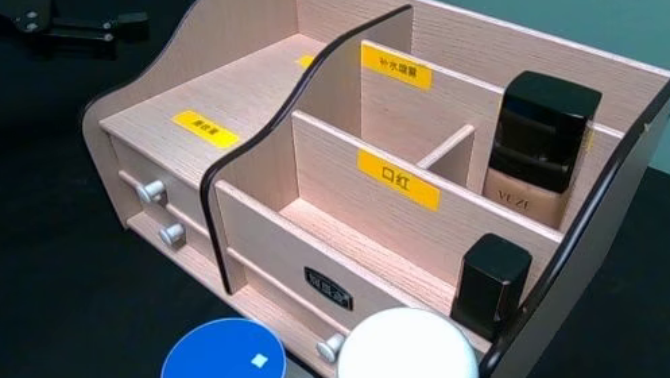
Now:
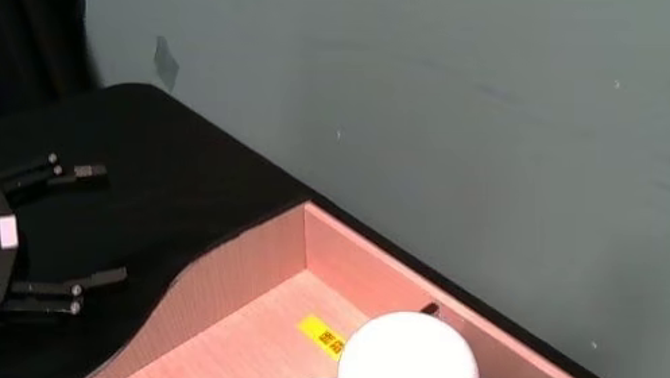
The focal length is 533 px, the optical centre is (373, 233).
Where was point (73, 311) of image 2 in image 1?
[107, 39]
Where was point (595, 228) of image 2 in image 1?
out of view
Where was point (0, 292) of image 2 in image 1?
[44, 21]
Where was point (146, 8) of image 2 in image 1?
out of view
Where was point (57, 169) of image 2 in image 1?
out of view
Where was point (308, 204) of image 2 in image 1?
out of view
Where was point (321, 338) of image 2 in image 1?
hidden
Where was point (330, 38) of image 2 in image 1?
out of view
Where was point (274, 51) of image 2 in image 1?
out of view
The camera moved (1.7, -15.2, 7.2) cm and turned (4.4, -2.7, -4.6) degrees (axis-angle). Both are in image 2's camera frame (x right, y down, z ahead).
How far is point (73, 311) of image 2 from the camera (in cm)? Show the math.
Same point in image 1: (107, 39)
Lens distortion: small
Without the rotation = (107, 39) rotated by (-4.4, 2.7, 4.6) degrees = (158, 69)
Parallax in y = 69 - 311 = -242 px
Pixels from centre = 69 - 233 = -164 px
Depth = (focal length × move down - pixels from centre × move ahead) / parallax = (533 × (-15.2) - (-164) × 7.2) / (-242) = (-8101.6 - (-1180.8)) / (-242) = -6920.8 / (-242) = 28.6 cm
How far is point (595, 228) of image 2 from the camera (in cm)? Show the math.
Same point in image 1: out of view, so can't triangulate
Depth by eye ≈ 36.1 cm
